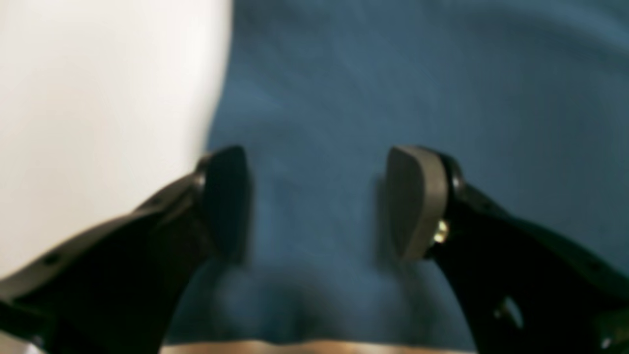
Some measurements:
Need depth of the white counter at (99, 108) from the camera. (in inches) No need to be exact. ~5 inches
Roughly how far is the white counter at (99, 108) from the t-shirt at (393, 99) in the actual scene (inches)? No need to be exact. ~6 inches
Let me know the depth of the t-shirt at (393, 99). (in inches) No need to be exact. ~5 inches
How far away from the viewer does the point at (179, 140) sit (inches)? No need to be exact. ~5 inches
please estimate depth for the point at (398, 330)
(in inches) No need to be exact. ~5 inches
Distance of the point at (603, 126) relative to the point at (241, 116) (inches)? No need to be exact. ~7 inches
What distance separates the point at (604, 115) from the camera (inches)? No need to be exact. ~5 inches
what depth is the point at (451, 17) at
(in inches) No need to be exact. ~5 inches
